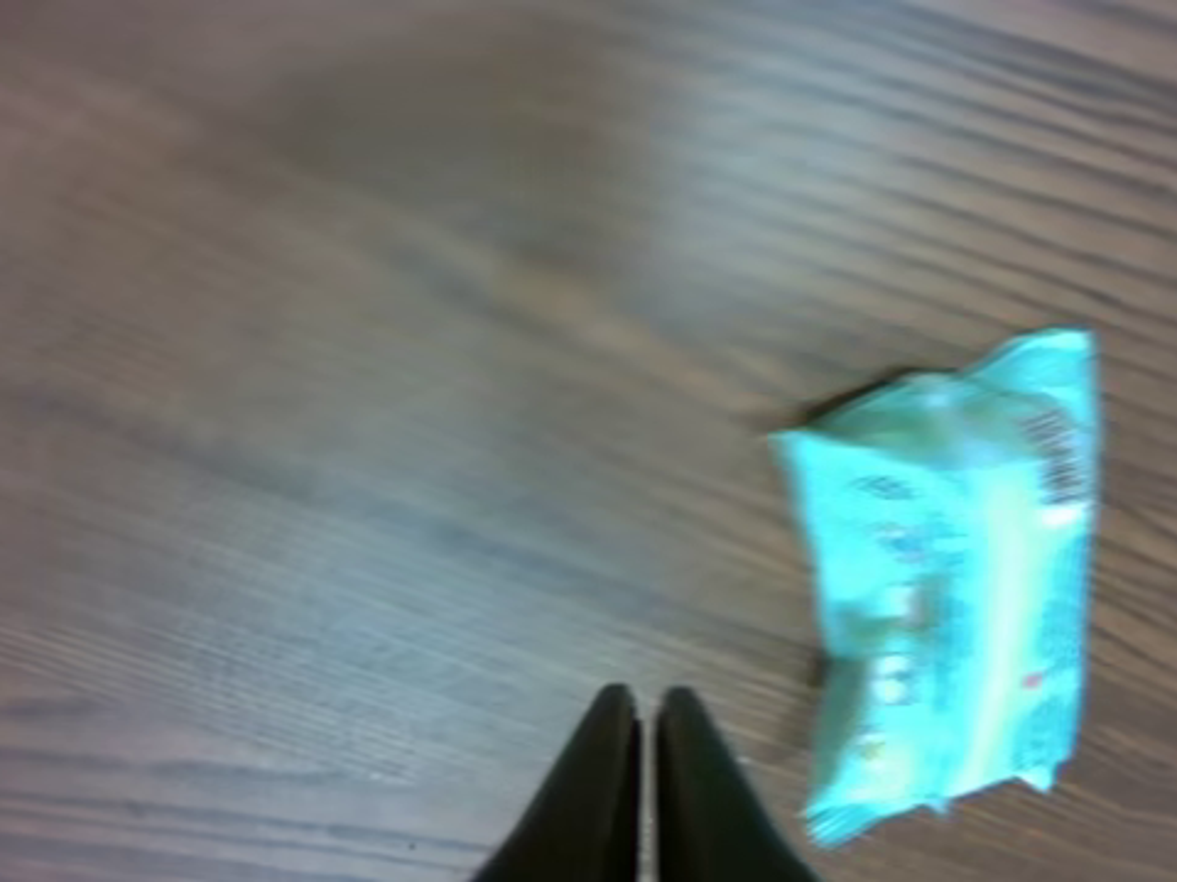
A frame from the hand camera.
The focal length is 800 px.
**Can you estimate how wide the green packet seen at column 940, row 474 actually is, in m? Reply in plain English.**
Measured across, the green packet seen at column 940, row 474 comes to 0.070 m.

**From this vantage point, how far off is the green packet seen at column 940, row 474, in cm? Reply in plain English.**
The depth of the green packet seen at column 940, row 474 is 19.2 cm.

